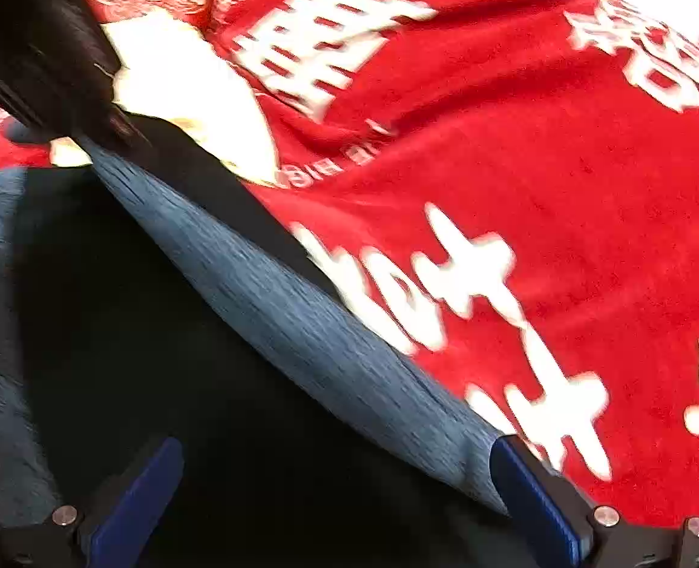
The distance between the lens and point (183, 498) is 13.8 cm.
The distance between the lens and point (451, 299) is 39.9 cm.
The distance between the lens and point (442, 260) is 42.1 cm.
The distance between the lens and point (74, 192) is 21.9 cm.
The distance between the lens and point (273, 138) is 53.0 cm.
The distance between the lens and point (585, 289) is 33.1 cm.
